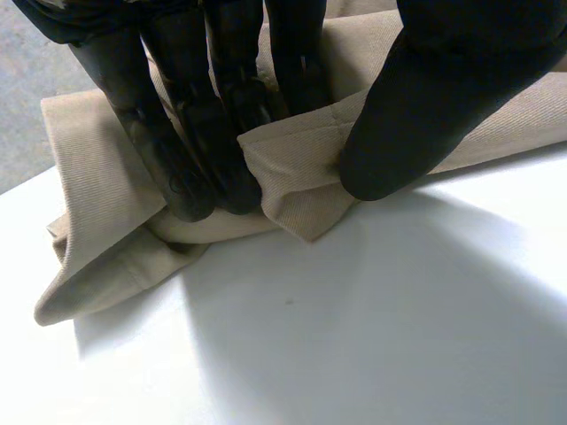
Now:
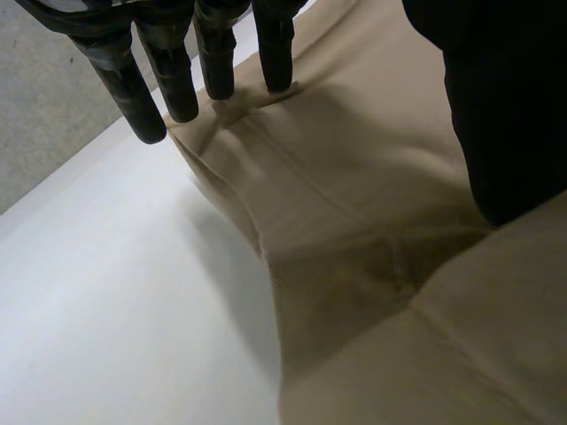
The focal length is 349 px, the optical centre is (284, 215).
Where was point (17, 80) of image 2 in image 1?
[41, 74]
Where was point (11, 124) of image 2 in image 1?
[28, 113]
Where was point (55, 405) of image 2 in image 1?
out of view
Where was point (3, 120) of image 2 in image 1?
[21, 109]
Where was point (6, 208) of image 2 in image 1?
[6, 189]
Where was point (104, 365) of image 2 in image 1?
out of view
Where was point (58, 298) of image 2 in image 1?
out of view
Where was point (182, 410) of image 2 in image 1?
out of view
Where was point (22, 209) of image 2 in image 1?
[15, 193]
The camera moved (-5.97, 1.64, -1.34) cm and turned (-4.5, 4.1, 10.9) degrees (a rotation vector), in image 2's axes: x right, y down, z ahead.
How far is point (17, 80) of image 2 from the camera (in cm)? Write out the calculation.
In image 1: (41, 74)
Lens distortion: small
With the camera's turn undone = (41, 74) rotated by (4.5, -4.1, -10.9) degrees = (-34, 88)
Disparity in x = -34 - 17 = -51 px
Pixels from centre = -34 - 284 = -318 px
Depth = (focal length · move right - pixels from centre · move ahead) / disparity = (349 · (-5.97) - (-318) · (-1.34)) / (-51) = (-2083.53 - 426.12) / (-51) = -2509.65 / (-51) = 49.2 cm
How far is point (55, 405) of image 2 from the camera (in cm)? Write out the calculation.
In image 1: out of view, so can't triangulate
Depth by eye ≈ 15.5 cm
